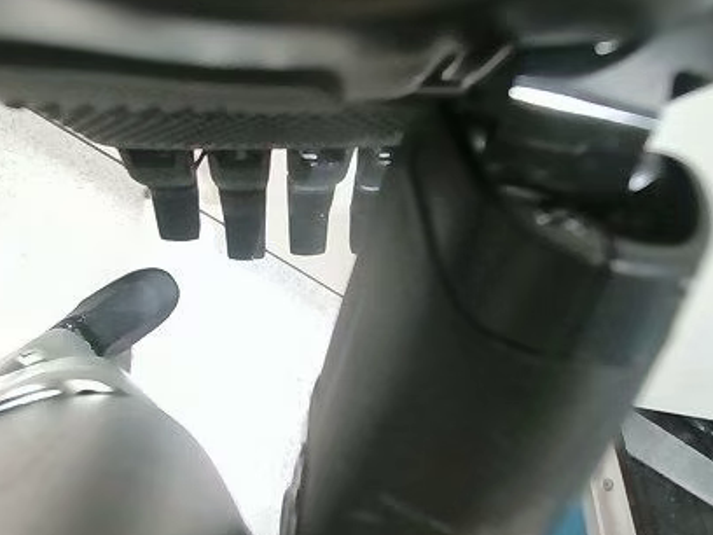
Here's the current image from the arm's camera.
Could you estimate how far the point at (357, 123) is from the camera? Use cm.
Close to 6.3 cm.
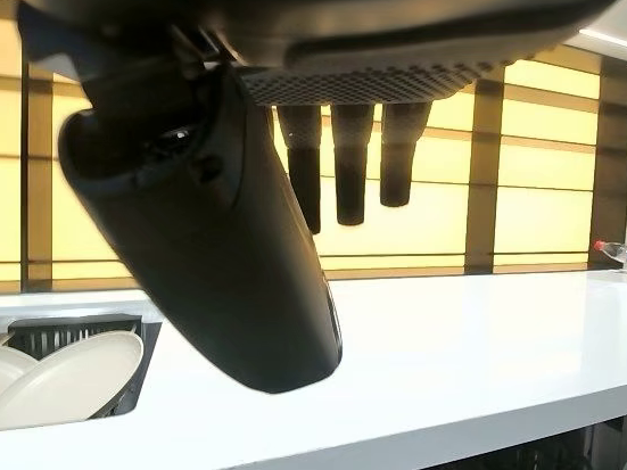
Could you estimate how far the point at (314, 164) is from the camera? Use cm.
Close to 14.4 cm.
